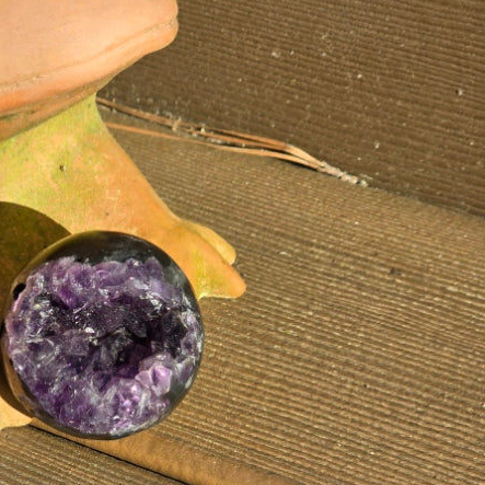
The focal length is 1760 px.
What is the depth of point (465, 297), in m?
0.600
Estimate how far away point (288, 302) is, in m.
0.589
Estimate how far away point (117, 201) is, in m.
0.555
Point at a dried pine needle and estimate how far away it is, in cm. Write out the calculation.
Pixel: (227, 139)
Edges: (97, 102), (365, 183)
Apparent span = √((365 - 97)² + (183 - 102)²) = 280 px
Real span ≈ 10.8 cm
Distance = focal length · real span / apparent span = 1760 · 10.8 / 280 = 67.9 cm
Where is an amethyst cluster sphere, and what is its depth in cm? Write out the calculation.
Pixel: (101, 334)
Edges: (68, 432), (134, 238)
Apparent span = √((134 - 68)² + (432 - 238)²) = 205 px
Real span ≈ 5.7 cm
Distance = focal length · real span / apparent span = 1760 · 5.7 / 205 = 48.9 cm
